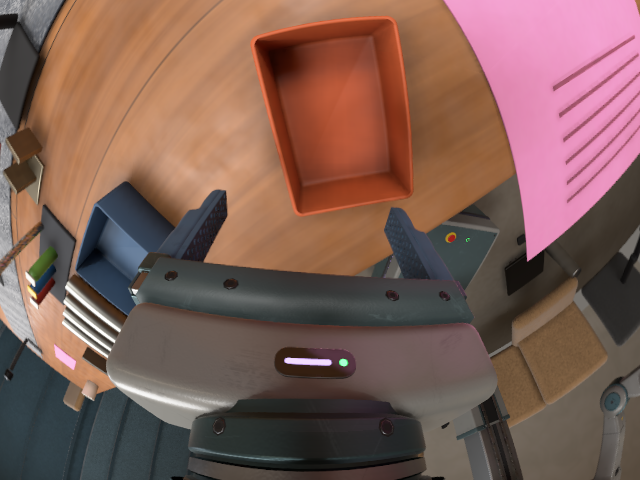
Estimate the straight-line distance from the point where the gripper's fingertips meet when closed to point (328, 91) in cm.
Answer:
10.1

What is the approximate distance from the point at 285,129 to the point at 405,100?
9.5 cm

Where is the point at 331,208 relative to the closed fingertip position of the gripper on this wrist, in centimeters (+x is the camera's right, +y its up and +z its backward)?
(1.6, 0.3, -1.4)

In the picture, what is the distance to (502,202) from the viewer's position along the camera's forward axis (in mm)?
1060

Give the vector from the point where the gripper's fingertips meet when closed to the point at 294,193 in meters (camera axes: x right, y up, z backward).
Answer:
(-0.011, 0.014, -0.012)

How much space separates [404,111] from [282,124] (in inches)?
3.51

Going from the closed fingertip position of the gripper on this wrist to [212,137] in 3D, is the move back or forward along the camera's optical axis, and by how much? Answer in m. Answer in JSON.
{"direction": "forward", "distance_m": 0.028}

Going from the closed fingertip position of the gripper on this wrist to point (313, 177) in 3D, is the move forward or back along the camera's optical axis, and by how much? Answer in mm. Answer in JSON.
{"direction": "forward", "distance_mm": 53}

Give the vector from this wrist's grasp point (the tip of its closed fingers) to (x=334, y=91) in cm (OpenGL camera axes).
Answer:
(1.9, 9.9, -0.9)

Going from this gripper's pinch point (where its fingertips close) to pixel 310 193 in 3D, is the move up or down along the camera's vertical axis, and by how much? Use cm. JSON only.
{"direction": "up", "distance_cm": 1.9}

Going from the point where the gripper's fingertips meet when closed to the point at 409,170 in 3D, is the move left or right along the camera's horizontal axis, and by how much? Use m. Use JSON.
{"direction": "right", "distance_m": 0.071}

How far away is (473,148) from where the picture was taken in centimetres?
20.0

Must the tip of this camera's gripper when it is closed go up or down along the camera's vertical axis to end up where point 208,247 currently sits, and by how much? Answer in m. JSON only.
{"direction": "down", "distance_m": 0.024}

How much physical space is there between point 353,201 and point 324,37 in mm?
130

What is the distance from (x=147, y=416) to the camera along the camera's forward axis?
7.600 ft

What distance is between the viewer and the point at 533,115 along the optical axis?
169mm

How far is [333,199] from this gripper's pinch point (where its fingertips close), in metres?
0.032

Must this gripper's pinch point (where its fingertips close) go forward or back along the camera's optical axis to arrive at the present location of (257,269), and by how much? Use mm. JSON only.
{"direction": "back", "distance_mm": 86}

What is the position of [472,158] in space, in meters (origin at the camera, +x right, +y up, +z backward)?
(0.155, 0.083, -0.207)

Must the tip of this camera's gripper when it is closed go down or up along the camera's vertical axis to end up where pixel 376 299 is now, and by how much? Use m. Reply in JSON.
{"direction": "down", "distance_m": 0.038}
